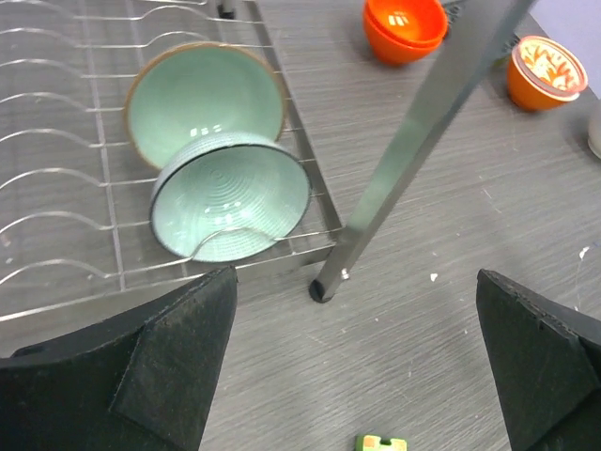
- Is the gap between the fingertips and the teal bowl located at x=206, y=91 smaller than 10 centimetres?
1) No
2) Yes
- 1) No
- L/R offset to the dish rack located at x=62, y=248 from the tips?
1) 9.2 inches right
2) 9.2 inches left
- 2) 9.2 inches left
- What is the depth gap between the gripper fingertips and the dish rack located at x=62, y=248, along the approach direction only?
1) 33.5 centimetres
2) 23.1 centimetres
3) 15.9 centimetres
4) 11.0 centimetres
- 4) 11.0 centimetres
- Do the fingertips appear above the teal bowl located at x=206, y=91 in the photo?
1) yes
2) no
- 2) no
